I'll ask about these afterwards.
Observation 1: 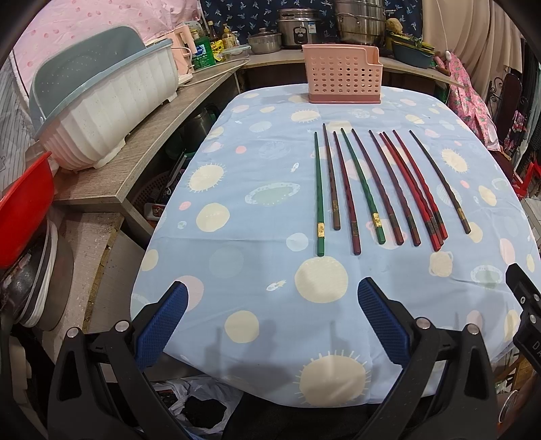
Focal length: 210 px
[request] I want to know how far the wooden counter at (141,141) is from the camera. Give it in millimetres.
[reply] Its depth is about 338 mm.
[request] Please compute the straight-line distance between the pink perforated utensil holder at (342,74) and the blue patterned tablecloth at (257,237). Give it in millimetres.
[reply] The distance is about 405 mm.
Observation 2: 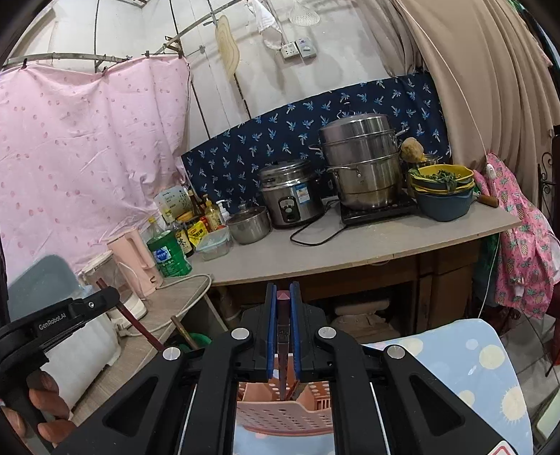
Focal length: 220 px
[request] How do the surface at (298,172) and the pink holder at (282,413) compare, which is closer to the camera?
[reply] It's the pink holder at (282,413).
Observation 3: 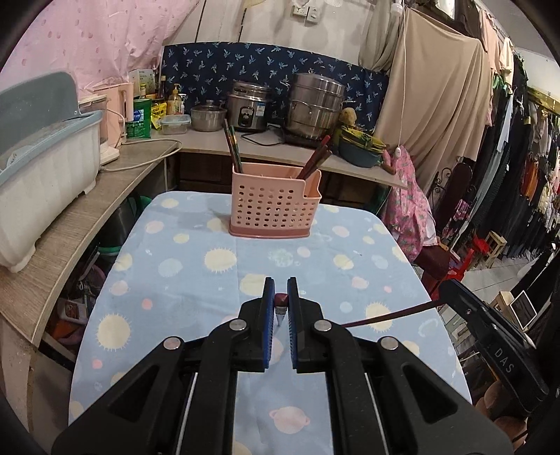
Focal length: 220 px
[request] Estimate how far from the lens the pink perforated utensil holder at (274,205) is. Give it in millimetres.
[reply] I'd say 426 mm.
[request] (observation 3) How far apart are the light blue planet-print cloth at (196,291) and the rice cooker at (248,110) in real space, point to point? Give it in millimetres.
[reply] Looks like 912 mm.
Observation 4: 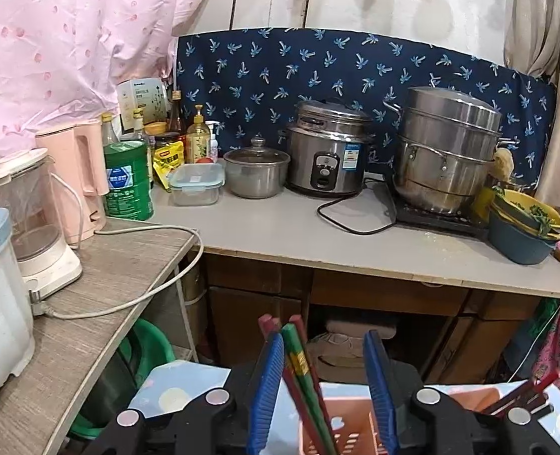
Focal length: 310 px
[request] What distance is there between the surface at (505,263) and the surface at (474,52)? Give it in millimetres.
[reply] Best guess: 850 mm.
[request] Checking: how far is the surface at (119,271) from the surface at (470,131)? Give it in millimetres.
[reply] Somewhere around 812 mm.
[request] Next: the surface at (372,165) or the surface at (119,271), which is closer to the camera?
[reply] The surface at (119,271) is nearer the lens.
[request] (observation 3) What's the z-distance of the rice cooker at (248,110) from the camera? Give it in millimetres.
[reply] The depth is 940 mm.
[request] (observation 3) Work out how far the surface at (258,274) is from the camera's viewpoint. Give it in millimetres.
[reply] The depth is 384 mm.
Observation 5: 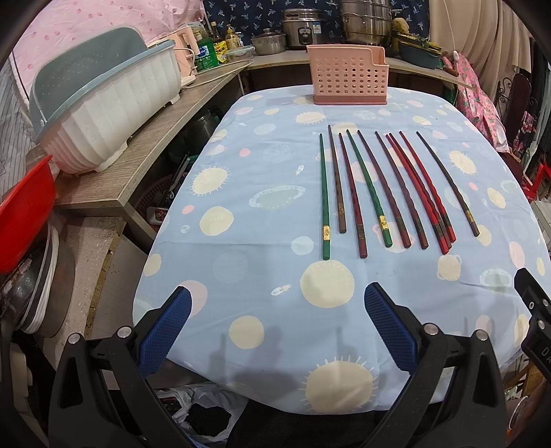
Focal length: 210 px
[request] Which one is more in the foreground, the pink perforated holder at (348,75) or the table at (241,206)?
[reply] The table, by the look of it.
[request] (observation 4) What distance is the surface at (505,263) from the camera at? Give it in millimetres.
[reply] Looks like 629 mm.
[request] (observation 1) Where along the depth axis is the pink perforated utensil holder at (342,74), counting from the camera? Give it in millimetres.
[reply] It's roughly 362 mm from the lens.
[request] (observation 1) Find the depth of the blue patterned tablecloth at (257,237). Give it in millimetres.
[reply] Estimated at 245 mm.
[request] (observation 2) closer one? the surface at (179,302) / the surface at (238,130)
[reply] That's the surface at (179,302).
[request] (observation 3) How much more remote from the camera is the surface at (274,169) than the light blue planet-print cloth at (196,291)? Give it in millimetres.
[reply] About 116 mm further away.
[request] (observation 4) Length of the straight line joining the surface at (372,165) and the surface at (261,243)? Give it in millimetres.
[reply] It's about 637 mm.
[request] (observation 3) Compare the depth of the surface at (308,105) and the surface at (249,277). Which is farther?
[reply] The surface at (308,105) lies farther out.
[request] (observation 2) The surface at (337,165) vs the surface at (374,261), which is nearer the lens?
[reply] Pretty sure it's the surface at (374,261).
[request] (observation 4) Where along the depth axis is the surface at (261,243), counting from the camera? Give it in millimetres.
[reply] Close to 645 mm.
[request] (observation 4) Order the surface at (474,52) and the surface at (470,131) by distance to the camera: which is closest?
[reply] I'd say the surface at (470,131).
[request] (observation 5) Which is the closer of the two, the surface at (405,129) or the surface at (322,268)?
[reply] The surface at (322,268), by the look of it.
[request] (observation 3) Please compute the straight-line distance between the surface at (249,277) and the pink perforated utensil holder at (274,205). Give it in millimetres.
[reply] approx 148 mm
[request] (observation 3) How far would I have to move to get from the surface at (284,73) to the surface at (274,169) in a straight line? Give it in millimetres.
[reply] About 993 mm apart.
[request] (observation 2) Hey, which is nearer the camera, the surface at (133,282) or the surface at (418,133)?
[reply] The surface at (133,282), it seems.
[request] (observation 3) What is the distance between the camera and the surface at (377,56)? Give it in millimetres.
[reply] About 960 mm.
